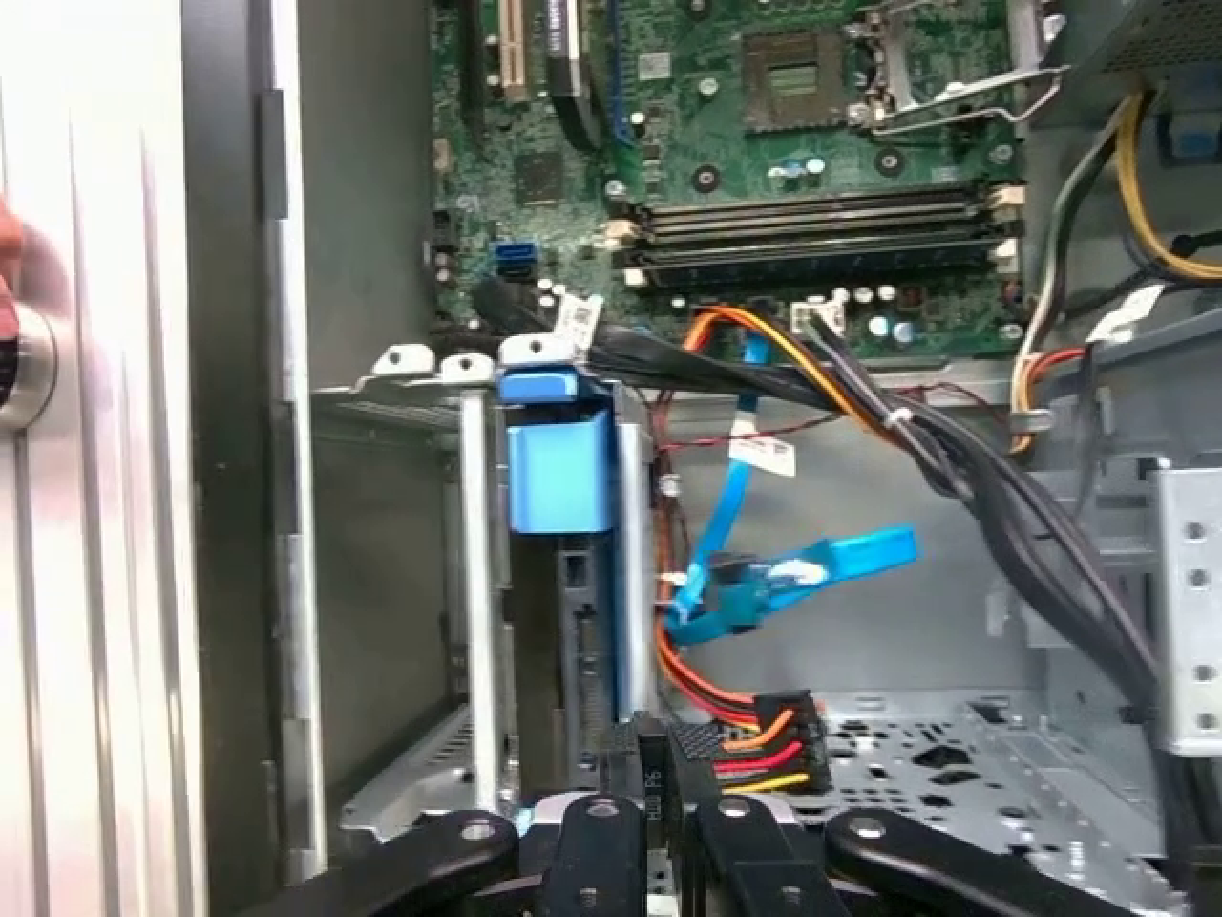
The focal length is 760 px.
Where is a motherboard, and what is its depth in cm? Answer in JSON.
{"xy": [663, 157], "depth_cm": 32.1}
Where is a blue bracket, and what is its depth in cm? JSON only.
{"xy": [753, 587], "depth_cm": 21.6}
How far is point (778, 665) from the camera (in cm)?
32.9
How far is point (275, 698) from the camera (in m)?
0.177
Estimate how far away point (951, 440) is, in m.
0.247
